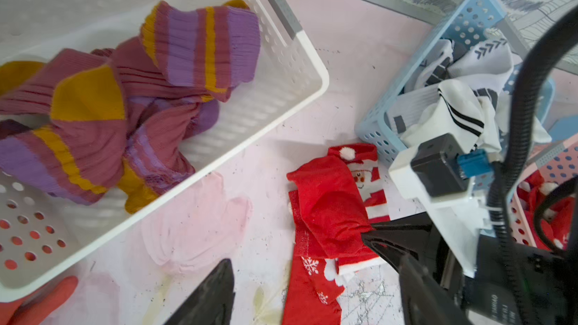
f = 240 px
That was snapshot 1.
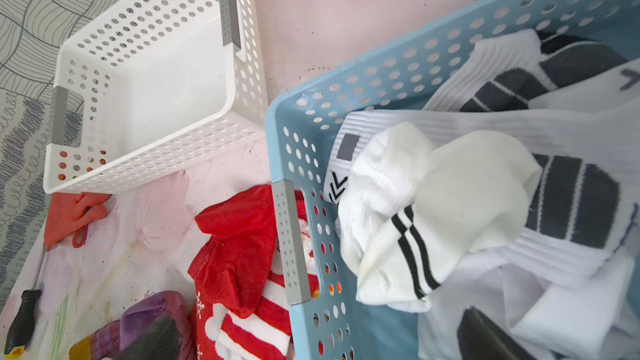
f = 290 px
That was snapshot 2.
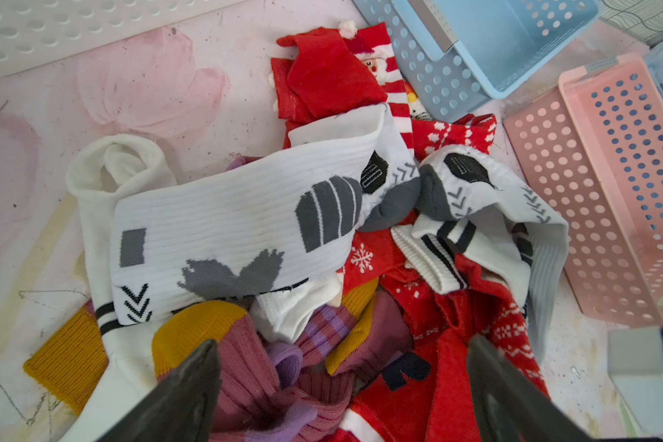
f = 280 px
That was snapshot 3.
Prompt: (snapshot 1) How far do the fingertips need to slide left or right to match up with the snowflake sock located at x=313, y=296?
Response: left: 0.004 meters

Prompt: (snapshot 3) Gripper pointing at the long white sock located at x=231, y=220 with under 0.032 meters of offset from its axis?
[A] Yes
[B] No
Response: B

